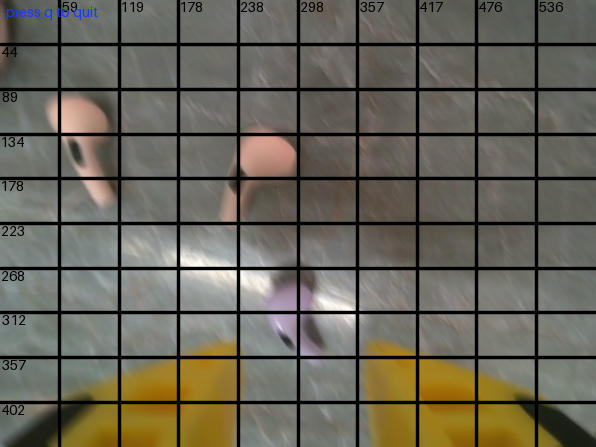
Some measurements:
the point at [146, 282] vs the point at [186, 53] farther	The point at [146, 282]
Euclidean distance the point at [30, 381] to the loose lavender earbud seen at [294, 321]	12.5cm
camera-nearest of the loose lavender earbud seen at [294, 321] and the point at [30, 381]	The loose lavender earbud seen at [294, 321]
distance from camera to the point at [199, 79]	10.4cm
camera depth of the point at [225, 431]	7.8cm
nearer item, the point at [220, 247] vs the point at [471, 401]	The point at [471, 401]
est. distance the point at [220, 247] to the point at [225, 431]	5.8cm
